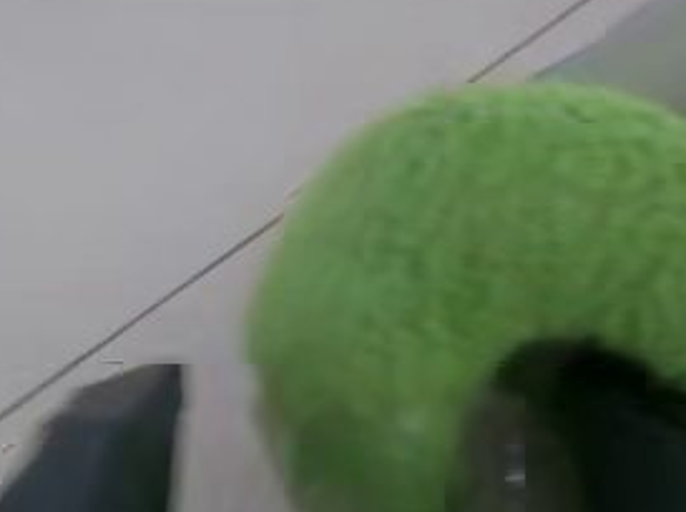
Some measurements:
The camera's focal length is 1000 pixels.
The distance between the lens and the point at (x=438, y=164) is 8.8 cm.
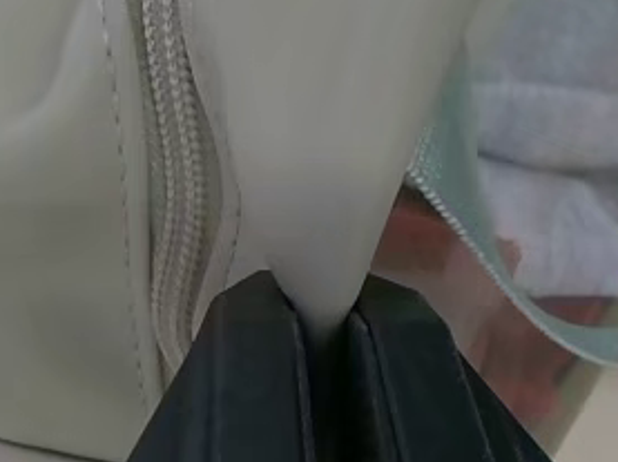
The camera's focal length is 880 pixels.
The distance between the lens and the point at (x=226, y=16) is 9.3 cm.
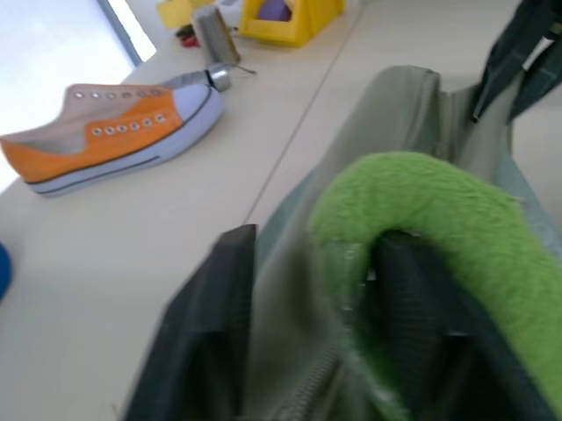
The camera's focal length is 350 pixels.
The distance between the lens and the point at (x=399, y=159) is 8.9 cm.
